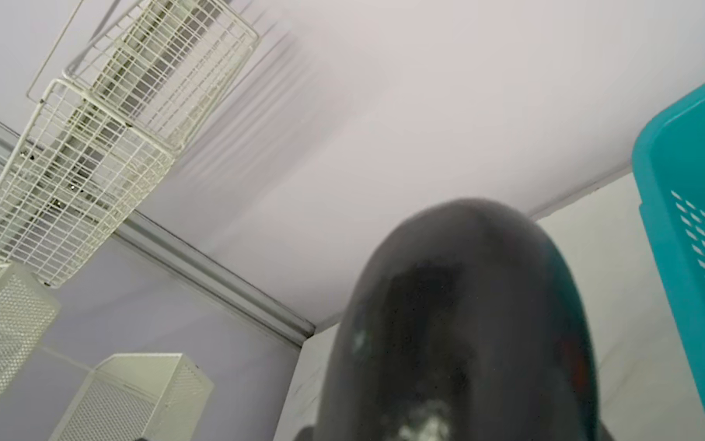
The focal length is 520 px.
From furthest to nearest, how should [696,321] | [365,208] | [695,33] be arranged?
1. [365,208]
2. [695,33]
3. [696,321]

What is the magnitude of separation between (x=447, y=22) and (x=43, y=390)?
1.844 ft

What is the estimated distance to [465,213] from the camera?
0.248 feet

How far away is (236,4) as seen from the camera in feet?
1.59

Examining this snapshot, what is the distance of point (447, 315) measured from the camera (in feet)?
0.22

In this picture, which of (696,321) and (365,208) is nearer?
(696,321)

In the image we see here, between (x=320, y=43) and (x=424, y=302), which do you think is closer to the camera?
(x=424, y=302)

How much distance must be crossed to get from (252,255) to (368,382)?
0.72m

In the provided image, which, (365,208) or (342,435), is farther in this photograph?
(365,208)

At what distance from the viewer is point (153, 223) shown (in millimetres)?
775

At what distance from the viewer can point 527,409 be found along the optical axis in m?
0.06

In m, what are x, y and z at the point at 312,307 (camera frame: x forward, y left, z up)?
(0.830, 0.051, -0.116)

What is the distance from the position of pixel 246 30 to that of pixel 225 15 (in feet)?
0.09

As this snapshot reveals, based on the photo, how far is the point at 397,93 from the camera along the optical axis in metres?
0.51

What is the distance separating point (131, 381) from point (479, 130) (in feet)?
1.53

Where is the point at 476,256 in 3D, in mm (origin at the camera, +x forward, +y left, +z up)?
(70, -17, -4)

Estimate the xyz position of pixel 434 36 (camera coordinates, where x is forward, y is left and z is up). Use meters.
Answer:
(0.450, -0.074, 0.156)

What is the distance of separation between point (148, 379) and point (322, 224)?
0.793ft

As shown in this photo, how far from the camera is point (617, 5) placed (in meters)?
0.38

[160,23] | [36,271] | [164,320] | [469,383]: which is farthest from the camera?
[164,320]

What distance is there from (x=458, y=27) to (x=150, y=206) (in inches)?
19.33

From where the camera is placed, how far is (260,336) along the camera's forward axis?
0.83 meters

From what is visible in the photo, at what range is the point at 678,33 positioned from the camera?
0.38 m
